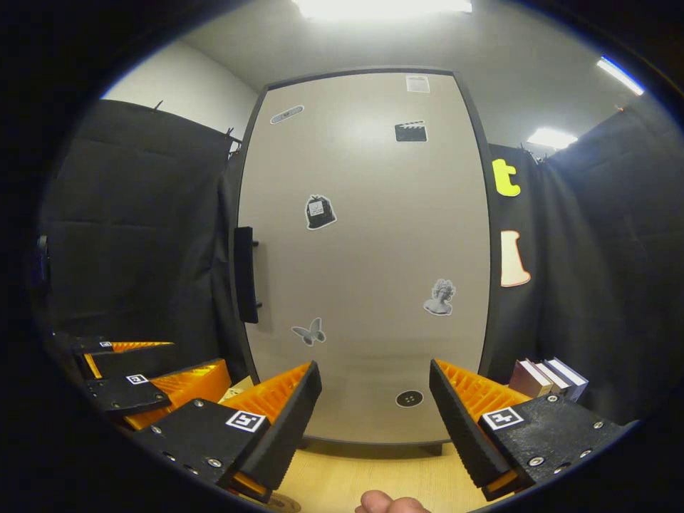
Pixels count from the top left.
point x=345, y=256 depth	290 mm.
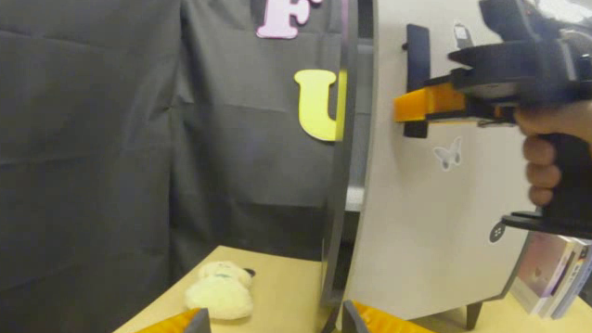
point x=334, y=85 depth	1104 mm.
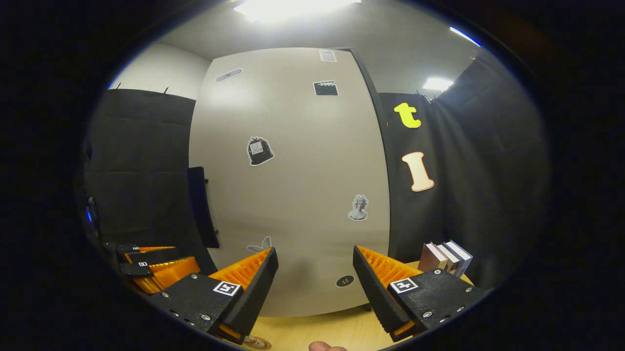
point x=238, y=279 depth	81 mm.
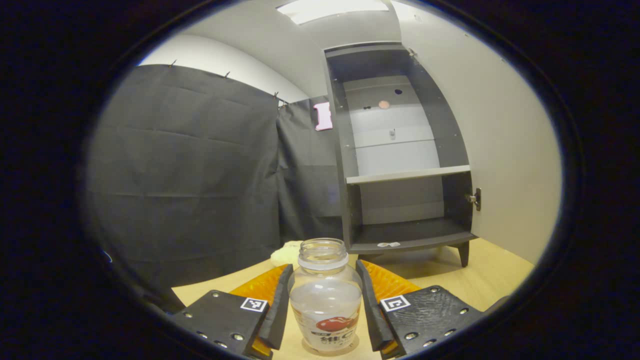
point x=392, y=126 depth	626 mm.
